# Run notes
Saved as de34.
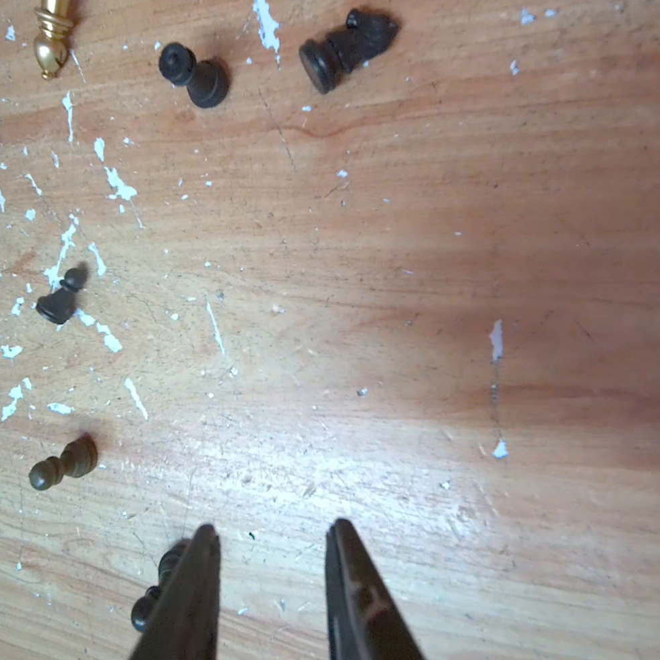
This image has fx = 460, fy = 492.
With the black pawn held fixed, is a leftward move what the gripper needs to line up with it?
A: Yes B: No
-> A
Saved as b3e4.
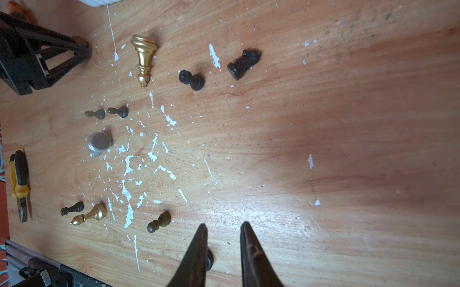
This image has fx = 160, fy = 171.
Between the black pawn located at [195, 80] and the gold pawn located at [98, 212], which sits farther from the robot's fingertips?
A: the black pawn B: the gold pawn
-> B
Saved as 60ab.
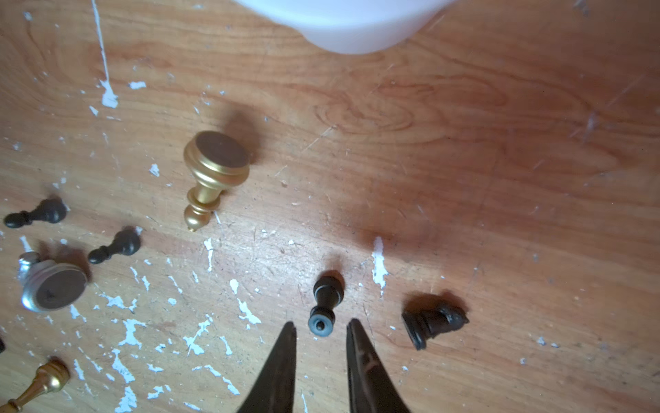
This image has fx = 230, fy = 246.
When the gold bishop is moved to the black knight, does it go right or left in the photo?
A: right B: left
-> A
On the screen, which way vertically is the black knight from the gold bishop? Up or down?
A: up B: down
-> B
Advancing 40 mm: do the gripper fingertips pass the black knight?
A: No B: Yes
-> B
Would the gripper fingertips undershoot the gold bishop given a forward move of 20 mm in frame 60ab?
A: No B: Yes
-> B
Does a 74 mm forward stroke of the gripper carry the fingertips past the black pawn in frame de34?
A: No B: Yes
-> A
